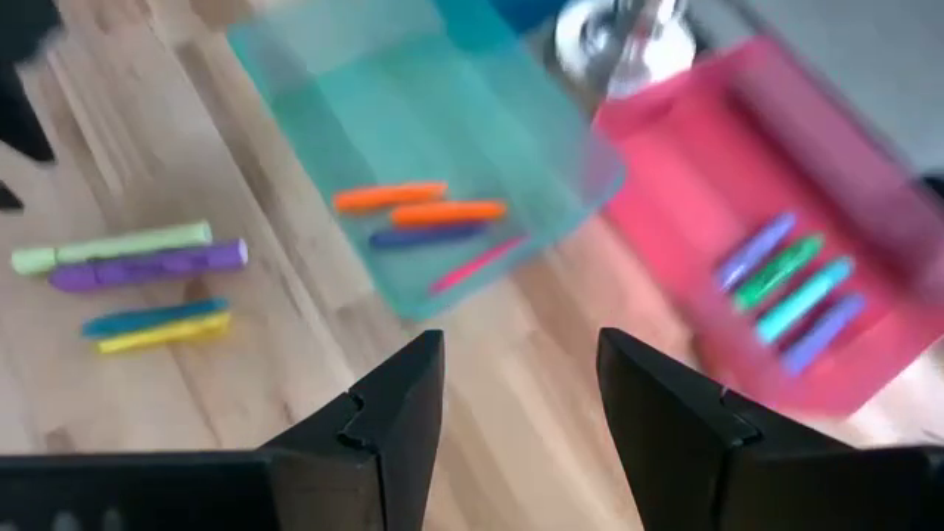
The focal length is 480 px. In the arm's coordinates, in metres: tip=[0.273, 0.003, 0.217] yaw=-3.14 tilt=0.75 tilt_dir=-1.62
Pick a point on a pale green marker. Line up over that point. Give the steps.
Pale green marker: pixel (788, 311)
Going straight down, the gripper lands at: (479, 421)
Offset right in the image ≈ 0.228 m
Offset up in the image ≈ 0.079 m
Image right, in the arm's axes = (cos(yaw), sin(yaw)) = (cos(-3.14), sin(-3.14)) = (-1.000, -0.002)
Image up, in the arm's axes = (-sin(yaw), cos(yaw)) = (0.002, -1.000)
Move = offset right × image right + offset up × image up = 0.228 × (-1.000, -0.002) + 0.079 × (0.002, -1.000) = (-0.228, -0.079) m
Goal = tip + move = (0.273, 0.003) + (-0.228, -0.079) = (0.045, -0.076) m
Length of the move = √((-0.228)² + (-0.079)²) = 0.241 m
Lined up before moving (within 0.02 m)? 0.241 ≥ 0.02, so no
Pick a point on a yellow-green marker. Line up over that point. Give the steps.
Yellow-green marker: pixel (34, 260)
Going straight down, the gripper lands at: (479, 421)
Offset right in the image ≈ -0.298 m
Offset up in the image ≈ 0.094 m
Image right, in the arm's axes = (cos(yaw), sin(yaw)) = (cos(-3.14), sin(-3.14)) = (-1.000, -0.002)
Image up, in the arm's axes = (-sin(yaw), cos(yaw)) = (0.002, -1.000)
Move = offset right × image right + offset up × image up = -0.298 × (-1.000, -0.002) + 0.094 × (0.002, -1.000) = (0.298, -0.093) m
Goal = tip + move = (0.273, 0.003) + (0.298, -0.093) = (0.571, -0.090) m
Length of the move = √(0.298² + (-0.093)²) = 0.312 m
Lined up before moving (within 0.02 m)? 0.312 ≥ 0.02, so no
